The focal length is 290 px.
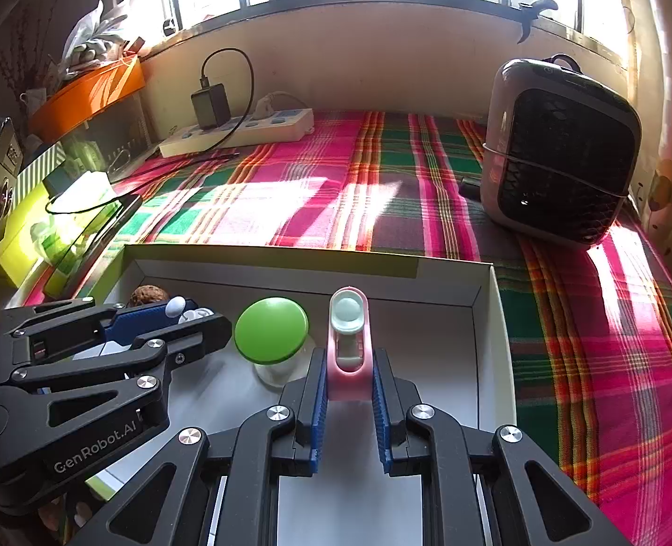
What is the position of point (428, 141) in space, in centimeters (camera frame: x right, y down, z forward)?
(11.4, -16.6, 32.3)

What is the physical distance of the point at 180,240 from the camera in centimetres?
22.5

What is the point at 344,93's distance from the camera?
1.336 ft

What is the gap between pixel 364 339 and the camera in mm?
113

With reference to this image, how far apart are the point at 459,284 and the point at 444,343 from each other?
32 mm

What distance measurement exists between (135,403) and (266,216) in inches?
7.35

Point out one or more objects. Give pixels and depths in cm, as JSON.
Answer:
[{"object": "glossy round green lid", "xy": [272, 330], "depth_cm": 11.9}, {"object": "pale mint oval cap", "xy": [348, 312], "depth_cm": 12.3}]

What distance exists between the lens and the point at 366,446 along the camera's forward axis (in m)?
0.110

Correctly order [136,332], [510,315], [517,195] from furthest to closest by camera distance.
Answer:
[517,195], [510,315], [136,332]

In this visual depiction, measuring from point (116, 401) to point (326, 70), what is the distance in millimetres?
487

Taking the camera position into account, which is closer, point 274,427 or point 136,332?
point 274,427

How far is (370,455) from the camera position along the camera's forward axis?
107 mm

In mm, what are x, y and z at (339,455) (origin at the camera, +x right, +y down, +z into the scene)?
(1, 79, 108)

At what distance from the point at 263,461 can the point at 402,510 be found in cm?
7.6

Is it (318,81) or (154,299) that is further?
(318,81)

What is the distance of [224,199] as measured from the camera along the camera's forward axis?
26.0 cm

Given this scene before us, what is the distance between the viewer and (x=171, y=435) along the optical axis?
115 mm

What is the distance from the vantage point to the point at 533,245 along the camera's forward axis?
0.183 metres
